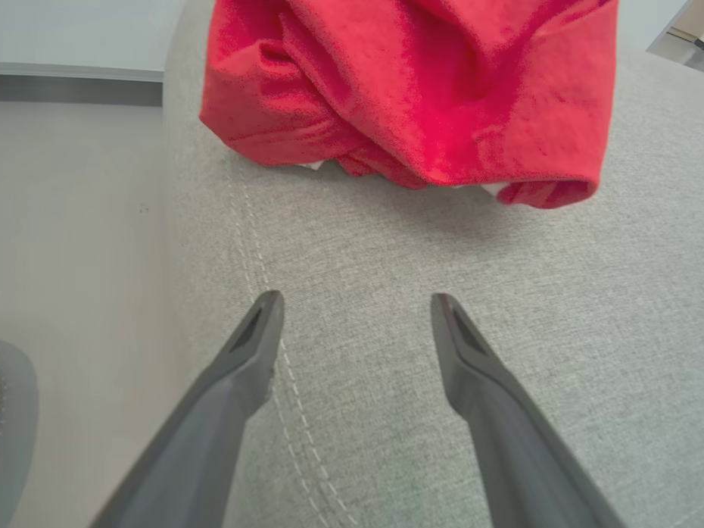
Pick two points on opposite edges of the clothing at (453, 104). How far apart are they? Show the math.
True span ~ 16.3 cm
Endpoints: (202, 104), (611, 104)
Span in pixels = 611 - 202 = 409 px
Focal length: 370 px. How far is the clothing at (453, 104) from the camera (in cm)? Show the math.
Depth = focal length * true span / span in pixels = 370 * 16.3 / 409 = 14.7 cm
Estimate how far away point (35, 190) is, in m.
0.530
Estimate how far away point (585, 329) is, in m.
0.156
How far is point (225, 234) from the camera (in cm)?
19.0
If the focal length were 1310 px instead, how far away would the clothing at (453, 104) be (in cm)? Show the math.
Depth = focal length * true span / span in pixels = 1310 * 16.3 / 409 = 52.2 cm
